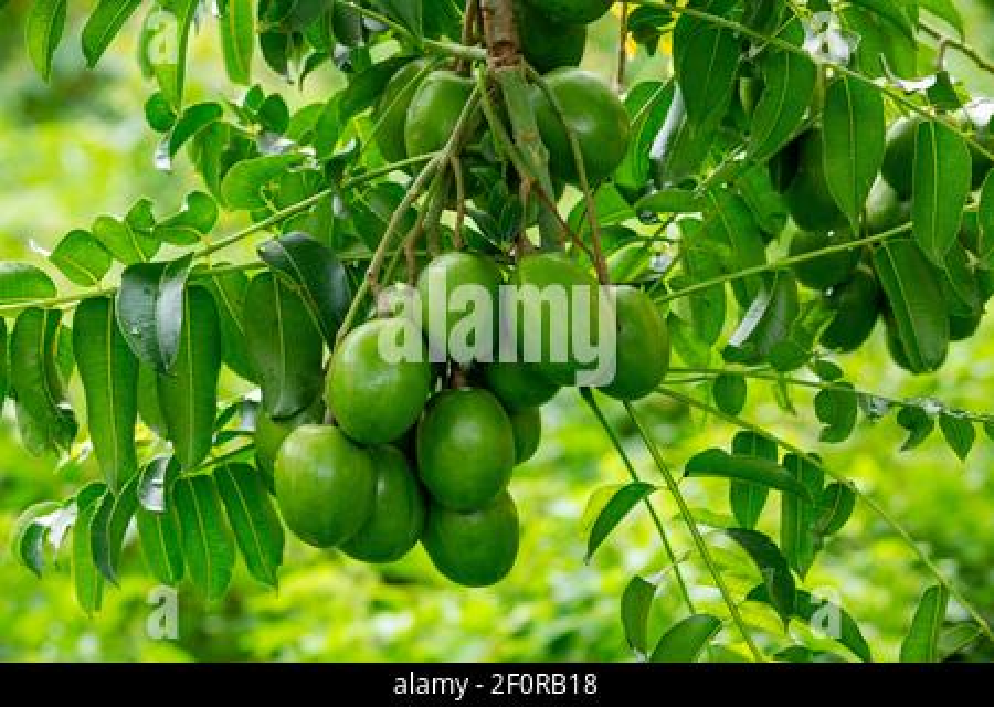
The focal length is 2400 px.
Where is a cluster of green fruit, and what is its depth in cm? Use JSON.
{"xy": [442, 425], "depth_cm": 111.5}
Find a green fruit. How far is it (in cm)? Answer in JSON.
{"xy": [555, 314], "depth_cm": 109.9}
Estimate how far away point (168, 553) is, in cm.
135.0
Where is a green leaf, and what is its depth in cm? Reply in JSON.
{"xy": [107, 387], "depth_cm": 118.4}
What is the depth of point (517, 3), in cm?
121.0
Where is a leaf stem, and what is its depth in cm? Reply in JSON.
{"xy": [694, 533], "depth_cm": 127.7}
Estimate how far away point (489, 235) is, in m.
1.172
